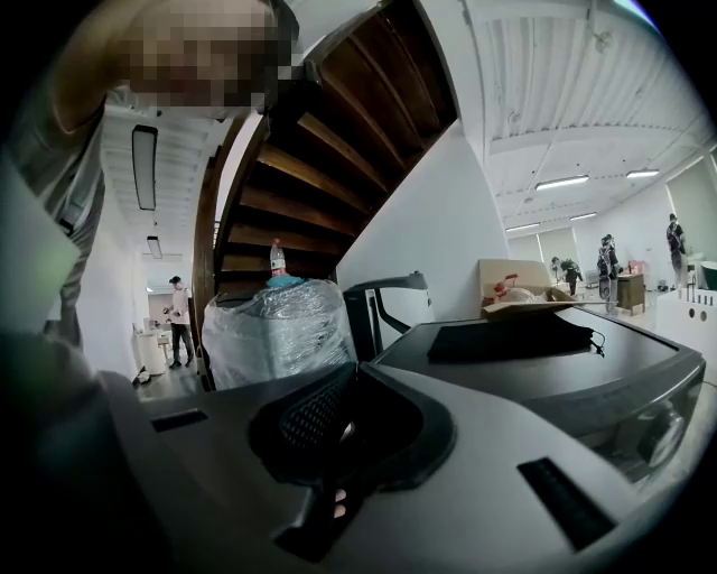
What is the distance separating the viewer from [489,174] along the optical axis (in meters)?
2.02

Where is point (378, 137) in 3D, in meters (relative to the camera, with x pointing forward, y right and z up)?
(1.012, 0.138, 1.059)

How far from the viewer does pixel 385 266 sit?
5.588 ft

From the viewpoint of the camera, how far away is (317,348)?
570mm

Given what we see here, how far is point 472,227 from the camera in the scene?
4.193ft

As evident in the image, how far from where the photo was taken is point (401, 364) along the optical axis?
1.082 feet

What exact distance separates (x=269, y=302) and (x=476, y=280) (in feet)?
5.03

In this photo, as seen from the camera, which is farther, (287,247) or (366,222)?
(366,222)

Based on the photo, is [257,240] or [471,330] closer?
[471,330]

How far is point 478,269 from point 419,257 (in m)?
0.54

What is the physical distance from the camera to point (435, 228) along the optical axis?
1.43 meters

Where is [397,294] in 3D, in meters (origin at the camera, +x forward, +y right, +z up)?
(1.098, 0.250, -0.080)

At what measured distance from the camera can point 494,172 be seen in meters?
1.94

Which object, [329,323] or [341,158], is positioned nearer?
[329,323]

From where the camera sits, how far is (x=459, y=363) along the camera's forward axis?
0.28m

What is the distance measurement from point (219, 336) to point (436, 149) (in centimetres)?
211.5

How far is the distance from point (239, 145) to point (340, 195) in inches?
33.59

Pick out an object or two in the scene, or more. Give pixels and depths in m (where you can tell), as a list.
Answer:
- staircase (326, 168): 1.106 m
- washing machine (560, 360)
